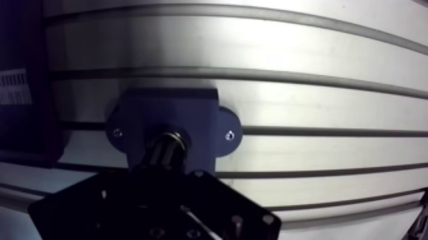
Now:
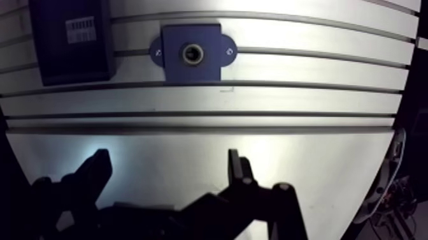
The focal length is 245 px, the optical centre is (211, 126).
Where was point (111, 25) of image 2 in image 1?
[51, 83]
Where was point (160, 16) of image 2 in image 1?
[121, 73]
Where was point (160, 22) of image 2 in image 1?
[120, 83]
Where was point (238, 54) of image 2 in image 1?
[244, 137]
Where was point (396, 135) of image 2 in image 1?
[423, 210]
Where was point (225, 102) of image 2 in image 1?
hidden
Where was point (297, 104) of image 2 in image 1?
[318, 195]
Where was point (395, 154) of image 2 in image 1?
[417, 229]
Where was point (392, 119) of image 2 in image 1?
[422, 193]
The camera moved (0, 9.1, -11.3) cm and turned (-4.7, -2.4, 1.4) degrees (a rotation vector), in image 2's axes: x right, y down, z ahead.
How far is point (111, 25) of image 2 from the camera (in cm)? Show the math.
In image 1: (51, 83)
Lens distortion: too large to triangulate
Estimated depth ≈ 30.4 cm
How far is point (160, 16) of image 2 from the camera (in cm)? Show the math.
In image 1: (121, 73)
Lens distortion: too large to triangulate
Estimated depth ≈ 30.5 cm
